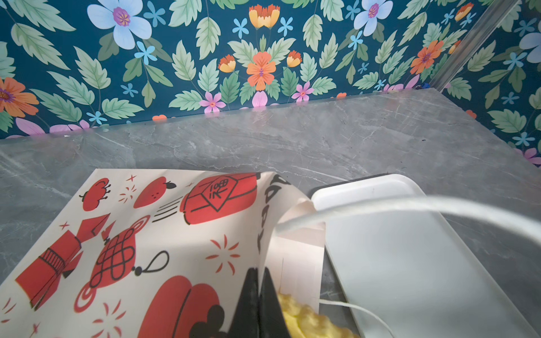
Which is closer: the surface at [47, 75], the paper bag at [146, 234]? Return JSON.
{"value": "paper bag at [146, 234]"}
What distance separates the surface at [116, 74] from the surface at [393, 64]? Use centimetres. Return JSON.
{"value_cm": 68.2}
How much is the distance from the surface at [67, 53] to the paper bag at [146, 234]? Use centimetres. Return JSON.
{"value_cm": 36.6}
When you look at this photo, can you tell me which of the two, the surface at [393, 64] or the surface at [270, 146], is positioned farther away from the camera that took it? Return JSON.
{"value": "surface at [393, 64]"}
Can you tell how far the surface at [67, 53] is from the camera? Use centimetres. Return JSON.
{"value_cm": 32.9}
